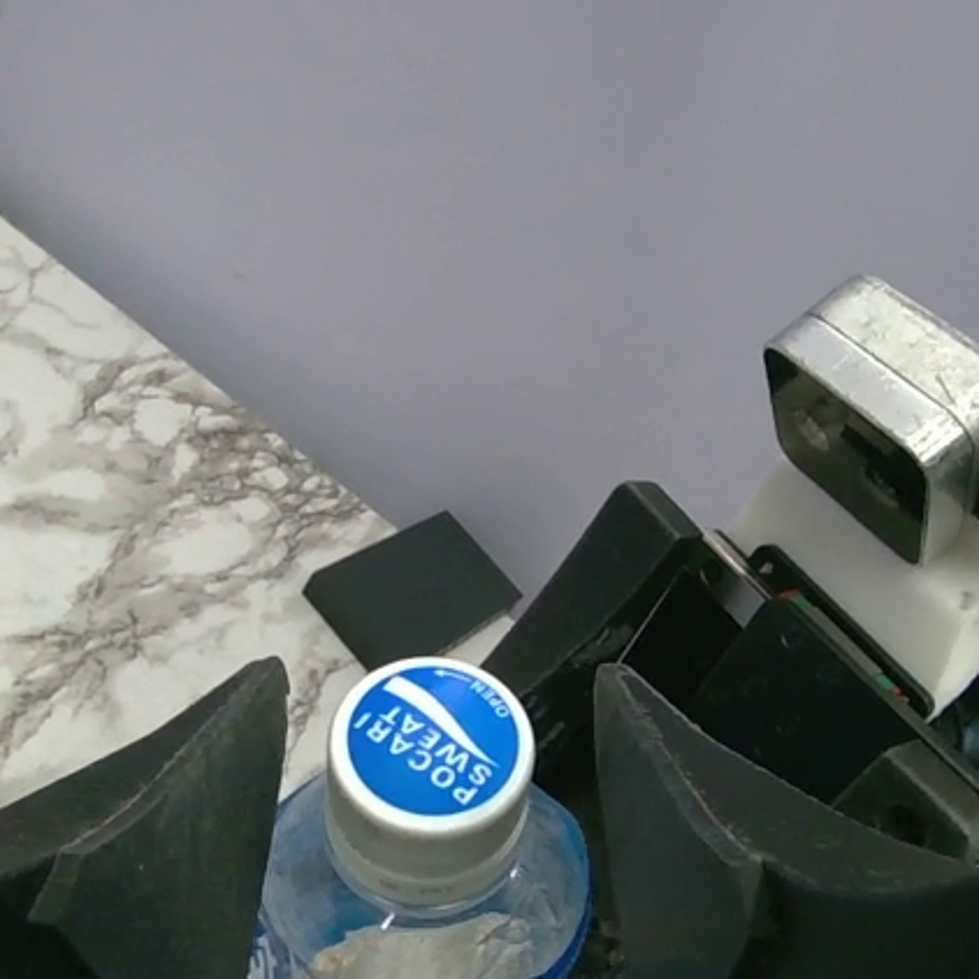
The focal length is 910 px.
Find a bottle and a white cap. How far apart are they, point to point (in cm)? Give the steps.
Bottle: at (423, 917), depth ≈ 13.8 cm
White cap: at (430, 736), depth ≈ 13.0 cm
Gap across the image ≈ 2.9 cm
Depth gap = 13.8 − 13.0 = 0.8 cm
Straight-line distance = √(gap across the image² + depth gap²) = √(2.9² + 0.8²) = 3.0 cm
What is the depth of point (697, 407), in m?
0.656
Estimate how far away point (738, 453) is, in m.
0.661
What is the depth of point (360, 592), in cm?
67.1
